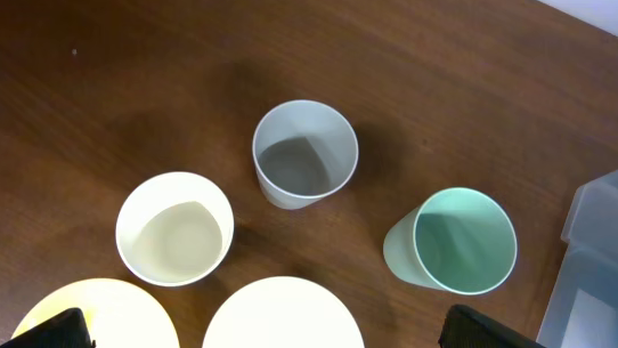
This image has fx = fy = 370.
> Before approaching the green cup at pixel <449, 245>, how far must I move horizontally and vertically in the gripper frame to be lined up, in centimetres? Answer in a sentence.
To center the green cup at pixel <449, 245> on the tool axis, the gripper moves 16 centimetres right and 11 centimetres down.
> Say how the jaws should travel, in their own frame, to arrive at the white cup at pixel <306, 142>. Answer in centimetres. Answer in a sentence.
The hand-frame displacement from the fingertips to the white cup at pixel <306, 142> is 3 centimetres right, 3 centimetres down and 25 centimetres forward.
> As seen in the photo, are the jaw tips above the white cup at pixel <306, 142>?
No.
